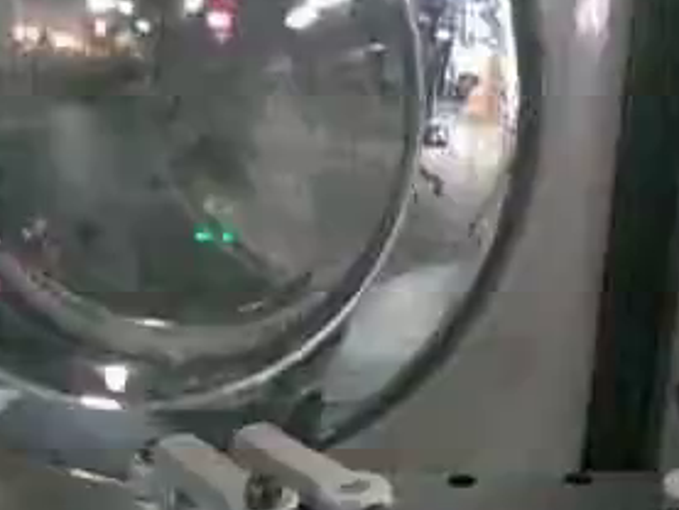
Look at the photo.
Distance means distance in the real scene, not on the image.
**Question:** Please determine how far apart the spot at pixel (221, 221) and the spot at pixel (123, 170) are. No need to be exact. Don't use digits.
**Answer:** Eight centimetres.

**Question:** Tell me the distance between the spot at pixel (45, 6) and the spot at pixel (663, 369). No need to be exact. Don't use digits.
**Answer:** Fifty-three centimetres.

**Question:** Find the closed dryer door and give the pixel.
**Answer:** (128, 87)

